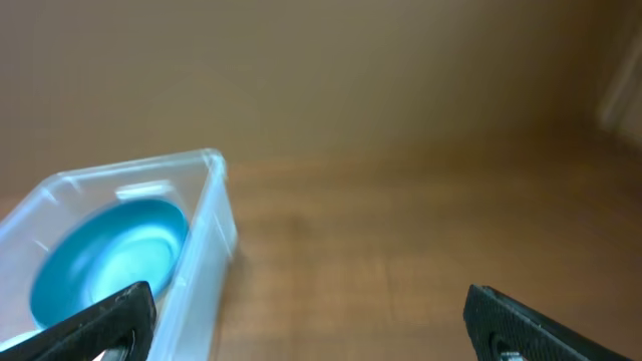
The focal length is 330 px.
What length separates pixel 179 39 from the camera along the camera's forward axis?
0.54m

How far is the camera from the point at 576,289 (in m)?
0.37

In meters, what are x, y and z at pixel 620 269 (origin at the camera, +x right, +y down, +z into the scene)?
(0.361, 0.107, 0.386)

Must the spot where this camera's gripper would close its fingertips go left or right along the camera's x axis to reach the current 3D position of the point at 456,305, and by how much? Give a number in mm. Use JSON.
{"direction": "right", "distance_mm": 162}

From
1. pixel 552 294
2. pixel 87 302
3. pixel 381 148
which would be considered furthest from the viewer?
pixel 381 148

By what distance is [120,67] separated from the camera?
1.859 ft

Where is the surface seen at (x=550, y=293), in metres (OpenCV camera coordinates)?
(0.269, 0.132, 0.373)

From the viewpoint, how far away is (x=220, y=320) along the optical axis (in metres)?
0.41

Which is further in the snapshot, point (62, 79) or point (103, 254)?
point (62, 79)

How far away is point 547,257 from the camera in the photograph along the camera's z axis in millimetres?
412

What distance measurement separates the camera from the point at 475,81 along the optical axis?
603mm

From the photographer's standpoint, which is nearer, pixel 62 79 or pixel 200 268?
pixel 200 268

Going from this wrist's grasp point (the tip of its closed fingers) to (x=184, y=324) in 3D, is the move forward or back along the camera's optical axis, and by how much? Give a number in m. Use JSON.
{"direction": "forward", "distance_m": 0.198}

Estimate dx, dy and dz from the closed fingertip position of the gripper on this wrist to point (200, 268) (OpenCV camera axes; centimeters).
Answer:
(-12.7, 6.1, 25.5)

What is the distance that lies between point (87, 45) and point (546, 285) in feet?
2.50

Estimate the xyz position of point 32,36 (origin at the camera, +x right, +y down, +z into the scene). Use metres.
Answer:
(-0.470, -0.236, 0.532)

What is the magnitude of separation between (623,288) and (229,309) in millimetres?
464

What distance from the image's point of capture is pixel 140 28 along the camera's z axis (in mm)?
529

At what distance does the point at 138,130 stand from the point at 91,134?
97 millimetres

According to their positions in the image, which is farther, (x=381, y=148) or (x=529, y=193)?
(x=381, y=148)

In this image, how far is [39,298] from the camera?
38.9 centimetres

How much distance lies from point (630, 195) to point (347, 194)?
42.1cm

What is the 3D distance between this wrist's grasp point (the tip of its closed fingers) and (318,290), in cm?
34.3

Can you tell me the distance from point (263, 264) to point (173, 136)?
0.35m

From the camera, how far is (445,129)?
0.66m

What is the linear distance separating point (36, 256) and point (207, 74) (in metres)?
0.37

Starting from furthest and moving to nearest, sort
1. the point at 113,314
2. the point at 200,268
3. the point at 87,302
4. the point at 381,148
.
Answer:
the point at 381,148, the point at 87,302, the point at 200,268, the point at 113,314
